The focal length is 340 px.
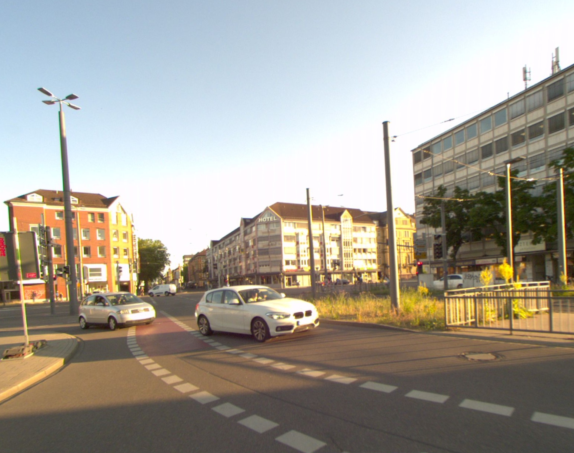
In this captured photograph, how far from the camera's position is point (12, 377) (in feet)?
22.1

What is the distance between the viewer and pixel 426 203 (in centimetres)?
4707

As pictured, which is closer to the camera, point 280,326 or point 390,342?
point 390,342

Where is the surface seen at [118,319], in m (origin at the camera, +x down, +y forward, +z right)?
(3.68, 13.12, -6.46)

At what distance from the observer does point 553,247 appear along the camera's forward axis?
3097cm

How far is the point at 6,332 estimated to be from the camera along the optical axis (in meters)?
16.3

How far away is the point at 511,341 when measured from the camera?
6233 millimetres

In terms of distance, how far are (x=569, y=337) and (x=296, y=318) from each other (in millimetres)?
5604

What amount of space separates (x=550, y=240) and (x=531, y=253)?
5678 mm

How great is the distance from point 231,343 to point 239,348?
2.34 feet

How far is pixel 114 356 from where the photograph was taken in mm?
8224

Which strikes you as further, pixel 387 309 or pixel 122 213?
pixel 122 213

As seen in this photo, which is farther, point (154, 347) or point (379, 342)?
point (154, 347)

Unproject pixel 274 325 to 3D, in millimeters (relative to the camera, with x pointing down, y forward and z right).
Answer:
(2372, 7788, -272)

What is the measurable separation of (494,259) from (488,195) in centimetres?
855

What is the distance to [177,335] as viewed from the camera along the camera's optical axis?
11.1 meters

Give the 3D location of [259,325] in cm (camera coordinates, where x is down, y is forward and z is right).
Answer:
(245, 804, -66)

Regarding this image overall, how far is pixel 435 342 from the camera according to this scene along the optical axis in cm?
661

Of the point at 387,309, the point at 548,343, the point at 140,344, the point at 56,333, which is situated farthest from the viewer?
the point at 56,333

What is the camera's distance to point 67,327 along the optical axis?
16.6 metres

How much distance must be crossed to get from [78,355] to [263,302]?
5.30 metres

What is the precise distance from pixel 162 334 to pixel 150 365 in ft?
16.0

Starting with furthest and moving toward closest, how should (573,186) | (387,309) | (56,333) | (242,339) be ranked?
(573,186)
(56,333)
(387,309)
(242,339)
